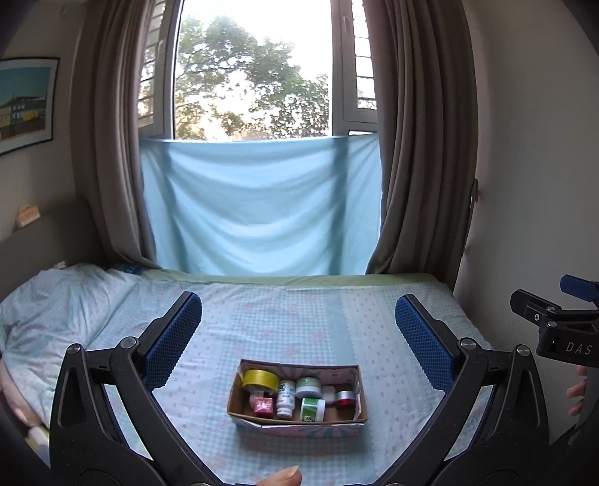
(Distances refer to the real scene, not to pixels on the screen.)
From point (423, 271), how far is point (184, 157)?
1.355m

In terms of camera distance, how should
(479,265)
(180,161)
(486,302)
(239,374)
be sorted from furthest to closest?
(180,161)
(479,265)
(486,302)
(239,374)

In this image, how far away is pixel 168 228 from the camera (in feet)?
3.873

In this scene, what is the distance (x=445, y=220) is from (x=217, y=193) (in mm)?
1130

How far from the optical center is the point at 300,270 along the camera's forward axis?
126.0 centimetres

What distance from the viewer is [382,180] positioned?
3.062 ft

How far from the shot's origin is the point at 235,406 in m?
0.412

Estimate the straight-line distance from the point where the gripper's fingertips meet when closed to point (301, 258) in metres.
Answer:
1.109

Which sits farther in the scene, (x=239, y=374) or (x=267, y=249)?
(x=267, y=249)

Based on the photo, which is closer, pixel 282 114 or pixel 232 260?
pixel 282 114

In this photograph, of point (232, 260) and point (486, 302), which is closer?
point (486, 302)

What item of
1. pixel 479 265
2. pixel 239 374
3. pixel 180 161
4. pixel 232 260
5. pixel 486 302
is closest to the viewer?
pixel 239 374

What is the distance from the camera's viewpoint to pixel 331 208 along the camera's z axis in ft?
3.727

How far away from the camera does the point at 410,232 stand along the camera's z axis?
3.066 feet

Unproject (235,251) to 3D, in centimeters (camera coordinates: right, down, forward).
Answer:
(-35.0, 12.2, 121.4)

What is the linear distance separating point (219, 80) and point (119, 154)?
0.610 metres

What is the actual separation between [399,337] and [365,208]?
66.3cm

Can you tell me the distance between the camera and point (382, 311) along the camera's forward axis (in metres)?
0.797

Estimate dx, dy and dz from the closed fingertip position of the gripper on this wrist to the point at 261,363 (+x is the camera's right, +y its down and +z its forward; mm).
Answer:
(-99, 310, 385)

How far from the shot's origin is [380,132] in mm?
874

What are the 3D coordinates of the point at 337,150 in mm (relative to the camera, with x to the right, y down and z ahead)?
(176, -370, 1033)

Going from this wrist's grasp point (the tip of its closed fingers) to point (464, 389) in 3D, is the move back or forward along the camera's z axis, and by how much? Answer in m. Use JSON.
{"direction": "back", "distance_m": 0.088}

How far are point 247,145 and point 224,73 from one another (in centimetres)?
42.4

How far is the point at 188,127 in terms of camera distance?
1022 millimetres

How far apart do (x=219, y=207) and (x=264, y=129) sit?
0.451m

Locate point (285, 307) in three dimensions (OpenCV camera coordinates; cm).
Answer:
(-5.7, 29.8, 84.1)

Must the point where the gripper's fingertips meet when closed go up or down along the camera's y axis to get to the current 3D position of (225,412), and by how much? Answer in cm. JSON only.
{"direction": "down", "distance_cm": 44.7}
